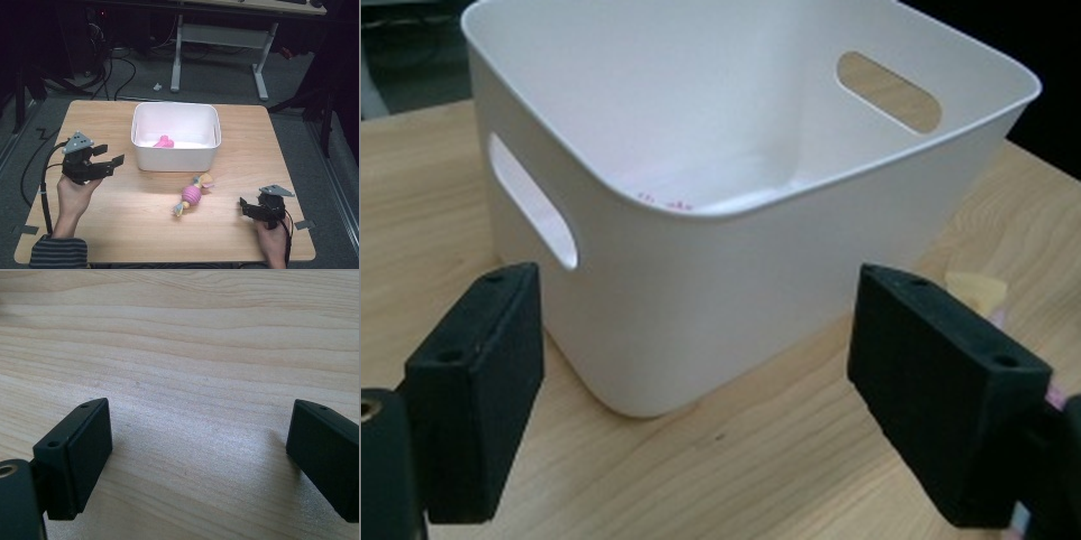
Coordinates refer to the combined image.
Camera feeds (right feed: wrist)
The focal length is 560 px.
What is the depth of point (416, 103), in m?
1.625
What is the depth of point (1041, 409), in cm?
6.8
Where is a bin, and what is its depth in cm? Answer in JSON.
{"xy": [716, 130], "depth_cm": 42.0}
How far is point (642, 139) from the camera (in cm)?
38.4
